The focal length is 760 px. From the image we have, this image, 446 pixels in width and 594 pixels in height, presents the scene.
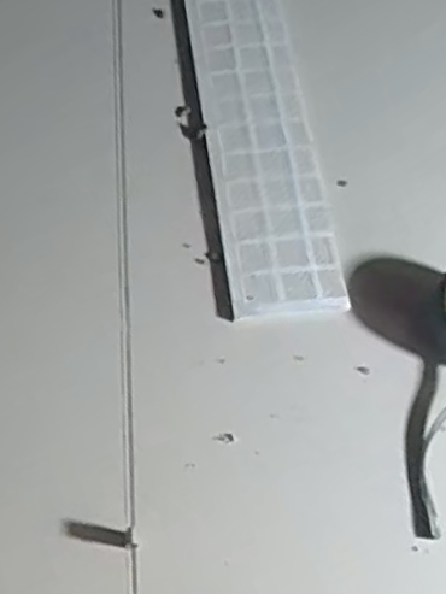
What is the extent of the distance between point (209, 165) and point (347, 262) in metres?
0.116

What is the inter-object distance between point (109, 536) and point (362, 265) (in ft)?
0.765

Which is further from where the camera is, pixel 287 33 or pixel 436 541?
pixel 287 33

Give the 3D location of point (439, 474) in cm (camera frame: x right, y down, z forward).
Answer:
(12.6, 10.4, 44.2)

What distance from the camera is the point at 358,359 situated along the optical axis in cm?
47.3

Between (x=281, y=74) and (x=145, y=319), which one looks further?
(x=281, y=74)

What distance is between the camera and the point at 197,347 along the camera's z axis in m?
0.474

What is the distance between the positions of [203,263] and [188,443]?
0.122 meters

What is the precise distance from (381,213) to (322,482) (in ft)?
0.606

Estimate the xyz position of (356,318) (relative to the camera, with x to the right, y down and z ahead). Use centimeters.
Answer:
(8.3, 1.5, 48.4)

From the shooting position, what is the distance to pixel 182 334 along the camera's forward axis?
1.563ft

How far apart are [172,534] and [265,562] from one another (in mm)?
55

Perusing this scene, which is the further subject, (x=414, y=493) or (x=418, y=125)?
(x=418, y=125)

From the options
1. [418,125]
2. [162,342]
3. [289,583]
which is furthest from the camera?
[418,125]

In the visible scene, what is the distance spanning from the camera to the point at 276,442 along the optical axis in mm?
448

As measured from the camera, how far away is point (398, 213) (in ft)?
1.685

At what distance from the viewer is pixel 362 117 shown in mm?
549

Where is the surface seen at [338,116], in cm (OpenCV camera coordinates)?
(7.9, -12.5, 54.8)

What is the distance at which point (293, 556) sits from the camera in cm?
42.0

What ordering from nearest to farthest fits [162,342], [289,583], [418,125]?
[289,583] → [162,342] → [418,125]

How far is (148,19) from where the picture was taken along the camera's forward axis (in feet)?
1.900

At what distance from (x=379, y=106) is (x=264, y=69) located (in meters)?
0.085

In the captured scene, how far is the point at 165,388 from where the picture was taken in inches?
18.08
